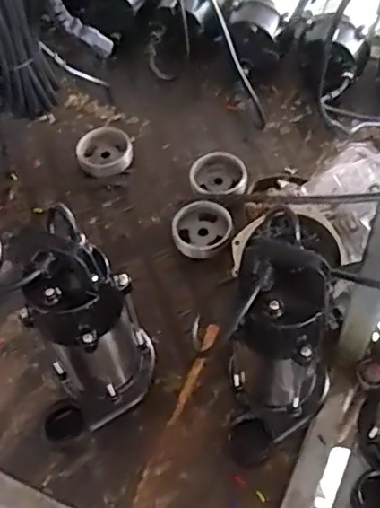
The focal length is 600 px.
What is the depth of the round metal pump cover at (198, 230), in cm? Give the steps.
Edge pixels: (171, 228), (233, 228)
Actual span ≈ 9.6 cm
Apparent span = 233 − 171 = 62 px
Depth = focal length × actual span / apparent span = 600 × 9.6 / 62 = 92.9 cm
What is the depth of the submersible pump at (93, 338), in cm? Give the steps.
Edge pixels: (57, 203), (104, 425)
Actual span ≈ 24.5 cm
Apparent span = √((104 − 57)² + (425 − 203)²) = 227 px
Depth = focal length × actual span / apparent span = 600 × 24.5 / 227 = 64.8 cm
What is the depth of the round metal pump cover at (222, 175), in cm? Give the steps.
Edge pixels: (188, 173), (248, 173)
Actual span ≈ 9.6 cm
Apparent span = 248 − 188 = 60 px
Depth = focal length × actual span / apparent span = 600 × 9.6 / 60 = 96.0 cm
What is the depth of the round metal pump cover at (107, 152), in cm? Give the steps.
Edge pixels: (75, 152), (133, 152)
Actual span ≈ 9.8 cm
Apparent span = 133 − 75 = 58 px
Depth = focal length × actual span / apparent span = 600 × 9.8 / 58 = 101.4 cm
